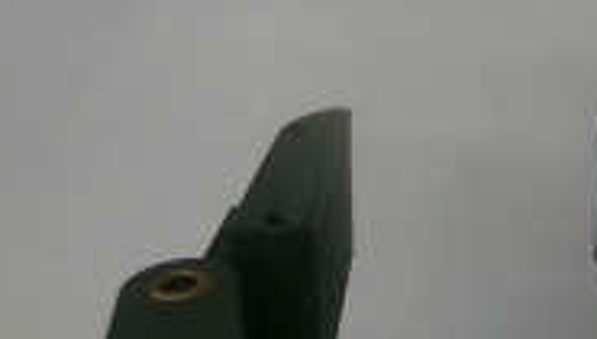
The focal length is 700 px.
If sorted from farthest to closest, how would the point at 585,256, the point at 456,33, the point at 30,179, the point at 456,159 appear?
the point at 30,179, the point at 456,33, the point at 456,159, the point at 585,256

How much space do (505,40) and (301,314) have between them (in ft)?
0.404

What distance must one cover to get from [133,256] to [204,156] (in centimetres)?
3.3

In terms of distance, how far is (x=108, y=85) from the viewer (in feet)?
0.819

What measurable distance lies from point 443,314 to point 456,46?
7.5 cm

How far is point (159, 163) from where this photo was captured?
0.214 m

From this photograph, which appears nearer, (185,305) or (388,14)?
(185,305)

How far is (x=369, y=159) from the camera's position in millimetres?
175

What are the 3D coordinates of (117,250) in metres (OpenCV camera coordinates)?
(-0.047, 0.021, 0.201)

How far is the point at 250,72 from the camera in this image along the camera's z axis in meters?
0.218

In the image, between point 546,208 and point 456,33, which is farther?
point 456,33

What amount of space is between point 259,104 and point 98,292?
2.57 inches

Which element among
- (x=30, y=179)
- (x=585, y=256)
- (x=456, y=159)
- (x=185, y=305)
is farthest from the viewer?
(x=30, y=179)

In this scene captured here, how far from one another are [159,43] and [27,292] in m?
0.090

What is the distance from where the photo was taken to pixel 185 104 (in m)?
0.223

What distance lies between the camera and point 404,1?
20.2 cm

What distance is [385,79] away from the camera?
18.9 centimetres

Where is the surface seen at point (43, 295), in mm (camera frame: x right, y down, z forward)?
(-67, 33, 205)

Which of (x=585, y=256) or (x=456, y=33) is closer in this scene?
(x=585, y=256)

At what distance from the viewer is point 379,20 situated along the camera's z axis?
0.202 metres

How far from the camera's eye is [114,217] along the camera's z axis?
0.687 feet

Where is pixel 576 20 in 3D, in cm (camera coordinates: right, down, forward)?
(7.0, -3.8, 16.8)

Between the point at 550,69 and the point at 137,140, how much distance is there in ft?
0.415
